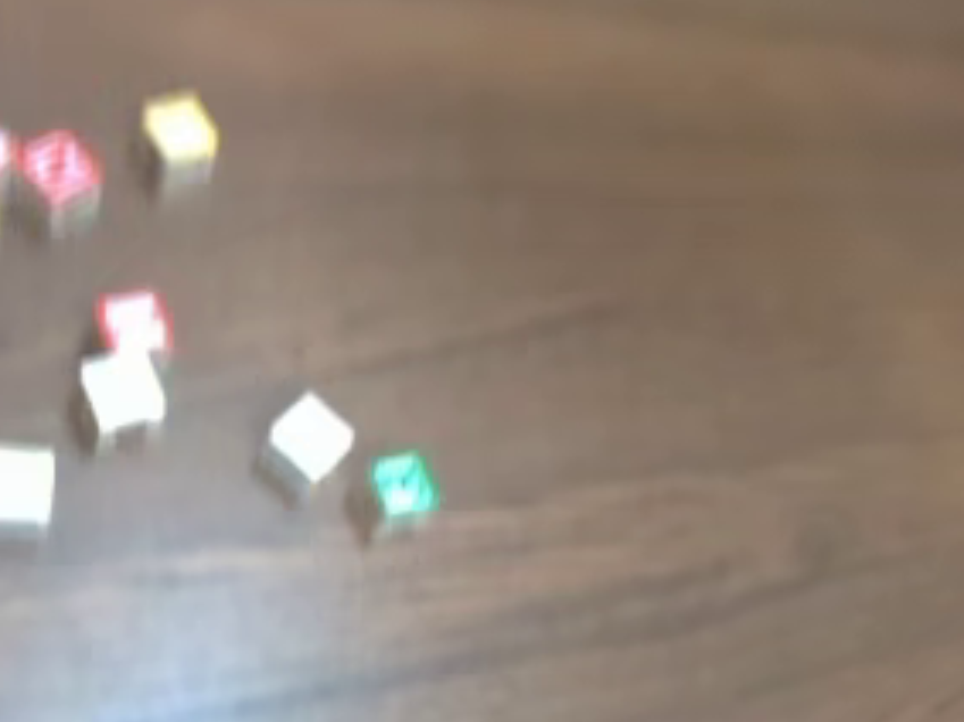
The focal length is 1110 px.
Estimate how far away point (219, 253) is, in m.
0.581
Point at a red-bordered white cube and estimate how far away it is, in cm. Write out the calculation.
Position in the image: (63, 175)
Edges: (38, 138), (82, 226)
Size in the image = √((82 - 38)² + (226 - 138)²) = 98 px
True size ≈ 4.5 cm
Distance from the camera = focal length × true size / size in the image = 1110 × 4.5 / 98 = 51.0 cm
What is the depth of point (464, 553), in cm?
57.0
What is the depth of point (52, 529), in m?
0.486
